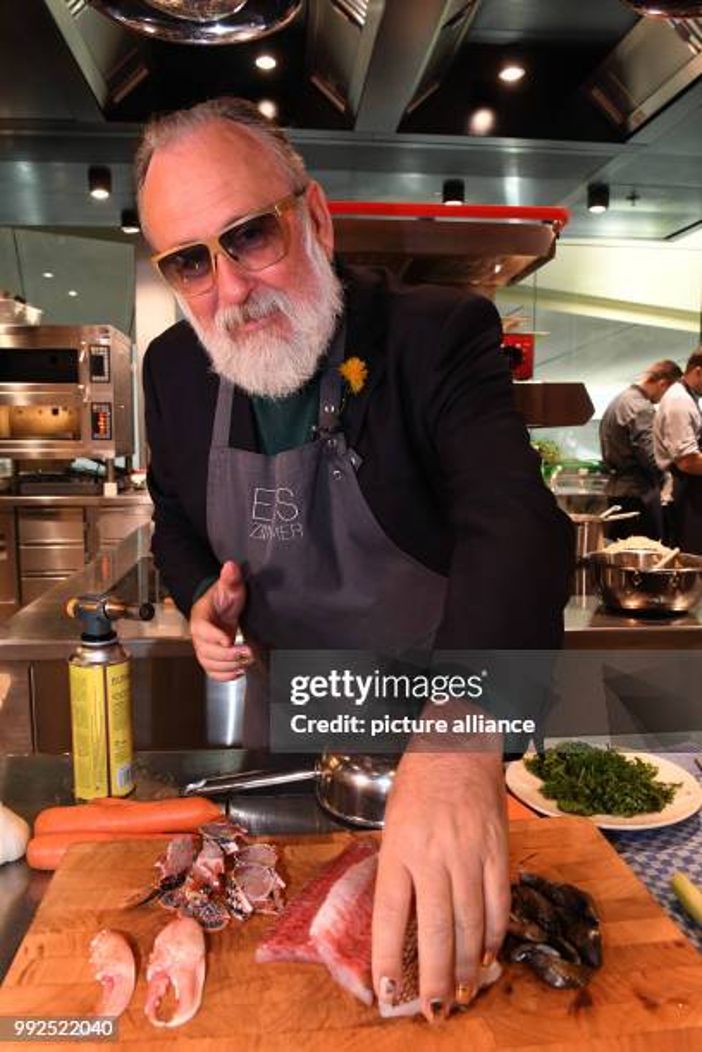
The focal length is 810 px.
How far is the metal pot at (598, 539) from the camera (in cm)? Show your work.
Edges: (574, 526), (636, 516)
Real span: about 21.7 cm
Apparent span = sqrt((636 - 574)^2 + (526 - 516)^2) = 63 px
Distance = focal length * real span / apparent span = 810 * 21.7 / 63 = 279.0 cm
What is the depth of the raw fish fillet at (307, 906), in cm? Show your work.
Edges: (372, 837), (280, 960)
Real span: about 14.2 cm
Apparent span = sqrt((372 - 280)^2 + (960 - 837)^2) = 154 px
Distance = focal length * real span / apparent span = 810 * 14.2 / 154 = 74.7 cm
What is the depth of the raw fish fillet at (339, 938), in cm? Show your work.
Edges: (372, 853), (366, 1005)
Real span: about 13.4 cm
Apparent span = sqrt((372 - 366)^2 + (1005 - 853)^2) = 152 px
Distance = focal length * real span / apparent span = 810 * 13.4 / 152 = 71.4 cm
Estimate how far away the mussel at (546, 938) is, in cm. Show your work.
Edges: (553, 880), (553, 988)
Real span: about 9.5 cm
Apparent span = 988 - 880 = 108 px
Distance = focal length * real span / apparent span = 810 * 9.5 / 108 = 71.2 cm
